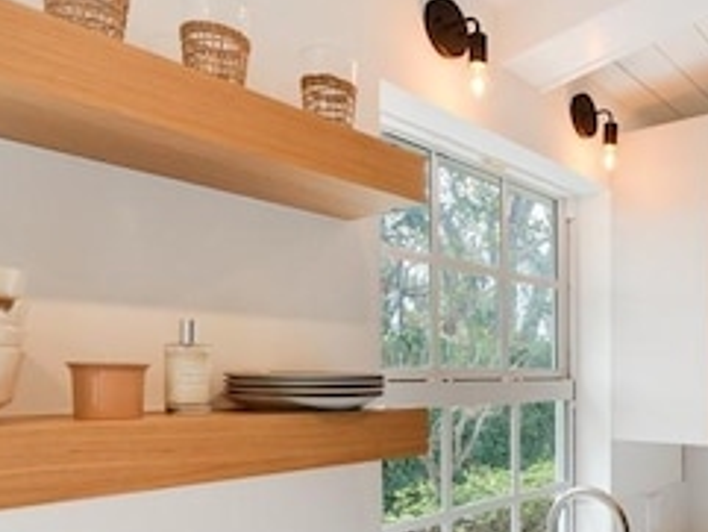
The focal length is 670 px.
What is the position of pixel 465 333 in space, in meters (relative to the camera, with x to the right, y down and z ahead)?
(0.30, 0.18, 1.72)

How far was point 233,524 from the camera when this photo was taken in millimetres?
1100

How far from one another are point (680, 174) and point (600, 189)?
0.82 feet

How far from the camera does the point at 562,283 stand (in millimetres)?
1990

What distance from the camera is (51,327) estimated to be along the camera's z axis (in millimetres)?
997

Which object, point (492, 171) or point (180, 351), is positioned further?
point (492, 171)

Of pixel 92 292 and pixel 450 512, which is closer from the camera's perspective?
pixel 92 292

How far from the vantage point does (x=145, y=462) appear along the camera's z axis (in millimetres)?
788

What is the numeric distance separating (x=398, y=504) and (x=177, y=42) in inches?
38.2

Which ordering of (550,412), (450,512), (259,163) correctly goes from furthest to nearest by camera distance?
1. (550,412)
2. (450,512)
3. (259,163)

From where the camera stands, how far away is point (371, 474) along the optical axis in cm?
126

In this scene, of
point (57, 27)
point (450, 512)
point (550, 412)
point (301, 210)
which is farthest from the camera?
point (550, 412)

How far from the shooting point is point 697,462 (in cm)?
207

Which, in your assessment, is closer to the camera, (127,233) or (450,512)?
(127,233)

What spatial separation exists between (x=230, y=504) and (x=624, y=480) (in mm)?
1259

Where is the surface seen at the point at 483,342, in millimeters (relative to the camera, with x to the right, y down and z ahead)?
(350, 205, 1759)

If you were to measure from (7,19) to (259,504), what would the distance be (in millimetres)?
704

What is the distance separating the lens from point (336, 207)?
3.87 feet

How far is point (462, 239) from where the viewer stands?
1.78m

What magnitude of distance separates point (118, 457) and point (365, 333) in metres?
0.59

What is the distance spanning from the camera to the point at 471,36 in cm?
150

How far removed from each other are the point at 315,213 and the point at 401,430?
418mm

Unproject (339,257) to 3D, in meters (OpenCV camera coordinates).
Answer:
(-0.01, -0.01, 1.27)
